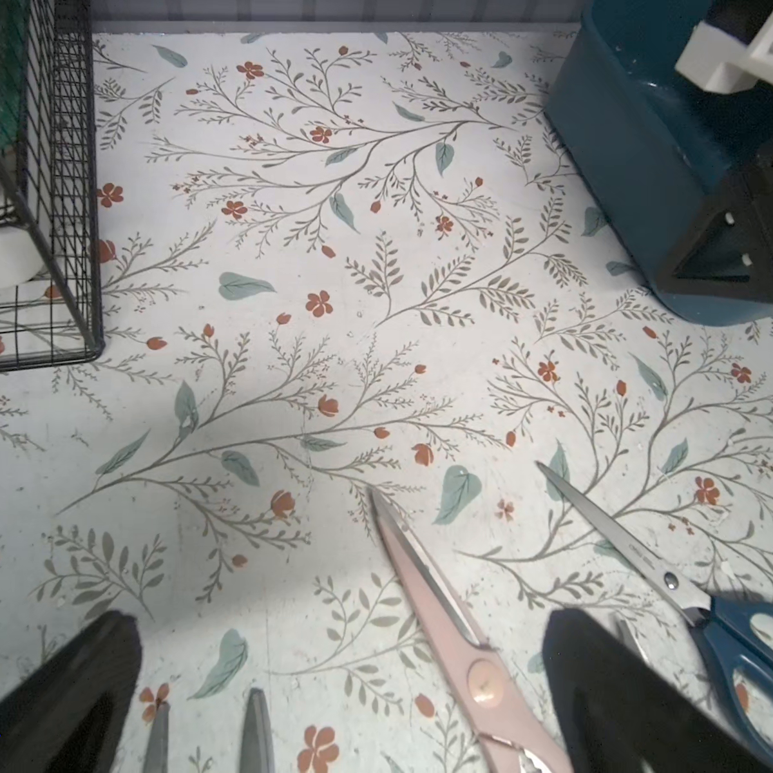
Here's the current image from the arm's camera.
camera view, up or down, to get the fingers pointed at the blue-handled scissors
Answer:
down
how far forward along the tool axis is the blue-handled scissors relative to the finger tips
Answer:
0.066 metres
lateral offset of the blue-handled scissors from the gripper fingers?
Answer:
right: 0.187 metres
